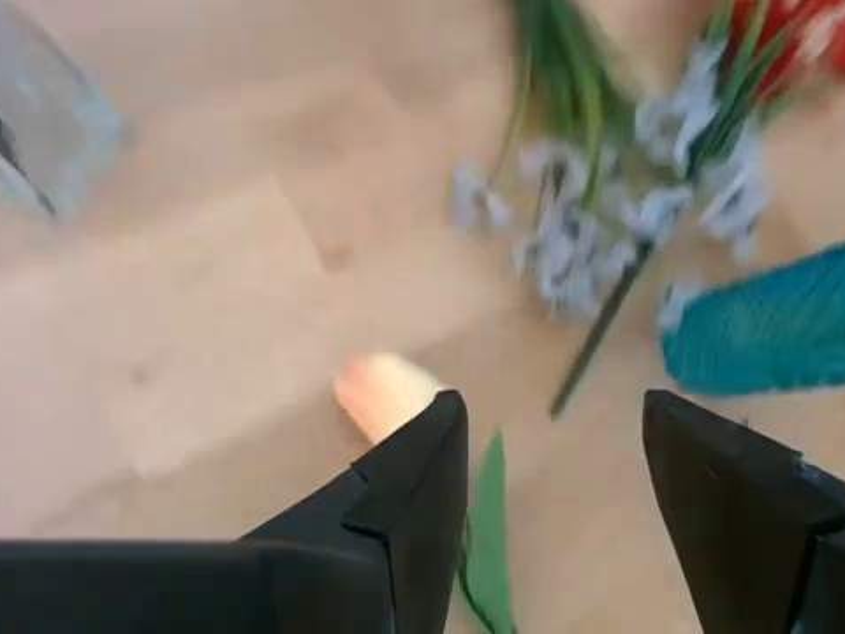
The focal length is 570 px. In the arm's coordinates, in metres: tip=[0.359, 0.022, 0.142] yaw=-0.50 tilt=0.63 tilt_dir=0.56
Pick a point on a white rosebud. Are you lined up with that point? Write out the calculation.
White rosebud: pixel (384, 391)
Going straight down, the gripper lands at: (406, 427)
Gap right in the picture ≈ -0.013 m
Gap up in the picture ≈ 0.015 m
Picture right, in the arm's axes = (cos(yaw), sin(yaw)) = (cos(-0.50), sin(-0.50)) = (0.878, -0.479)
Picture up, in the arm's axes = (-sin(yaw), cos(yaw)) = (0.479, 0.878)
Move = gap right · picture right + gap up · picture up = -0.013 · (0.878, -0.479) + 0.015 · (0.479, 0.878) = (-0.004, 0.019) m
New position = tip + move = (0.359, 0.022) + (-0.004, 0.019) = (0.355, 0.041) m
Length of the move = √((-0.004)² + 0.019²) = 0.019 m
Lined up (within 0.02 m)? 0.019 < 0.02, so yes
